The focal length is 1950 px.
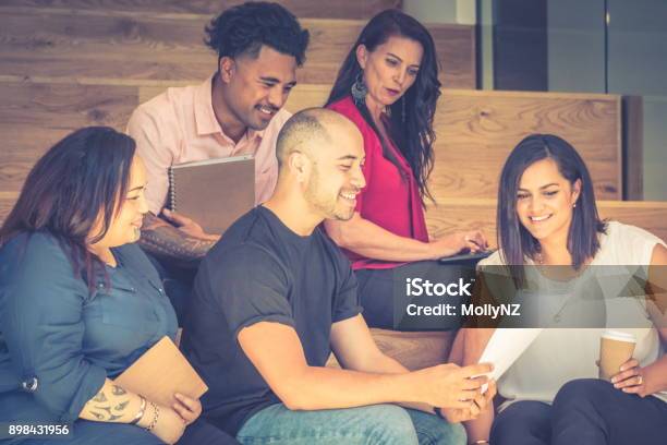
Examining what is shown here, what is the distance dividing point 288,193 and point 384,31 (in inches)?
45.3

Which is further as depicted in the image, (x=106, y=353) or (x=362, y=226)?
(x=362, y=226)

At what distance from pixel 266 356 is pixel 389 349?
111cm

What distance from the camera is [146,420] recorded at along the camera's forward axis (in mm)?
3295

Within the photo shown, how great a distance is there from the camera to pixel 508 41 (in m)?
6.50

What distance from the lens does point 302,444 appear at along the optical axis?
10.9 feet

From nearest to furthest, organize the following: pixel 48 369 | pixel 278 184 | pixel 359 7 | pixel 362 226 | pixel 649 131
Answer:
pixel 48 369, pixel 278 184, pixel 362 226, pixel 649 131, pixel 359 7

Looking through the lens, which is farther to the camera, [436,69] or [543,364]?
[436,69]

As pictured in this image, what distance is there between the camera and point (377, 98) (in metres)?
4.74

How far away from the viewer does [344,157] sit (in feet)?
12.4

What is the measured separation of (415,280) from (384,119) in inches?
20.4

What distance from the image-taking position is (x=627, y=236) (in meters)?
4.13

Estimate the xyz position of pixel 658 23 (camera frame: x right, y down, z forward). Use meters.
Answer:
(0.92, -0.56, 5.51)

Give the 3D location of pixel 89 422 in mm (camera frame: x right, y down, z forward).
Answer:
(-405, 332, 3239)

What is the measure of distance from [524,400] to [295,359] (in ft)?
2.44

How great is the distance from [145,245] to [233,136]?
0.64 m

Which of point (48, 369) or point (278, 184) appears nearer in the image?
point (48, 369)

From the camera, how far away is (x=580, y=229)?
4195 mm

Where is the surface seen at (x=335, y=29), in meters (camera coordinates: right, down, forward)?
(0.01, -0.62, 6.32)

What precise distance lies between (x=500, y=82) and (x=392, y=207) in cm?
195

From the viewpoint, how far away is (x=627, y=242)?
4.11 meters

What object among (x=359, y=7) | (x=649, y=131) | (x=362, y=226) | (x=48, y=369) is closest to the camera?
(x=48, y=369)

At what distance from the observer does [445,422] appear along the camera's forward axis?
143 inches
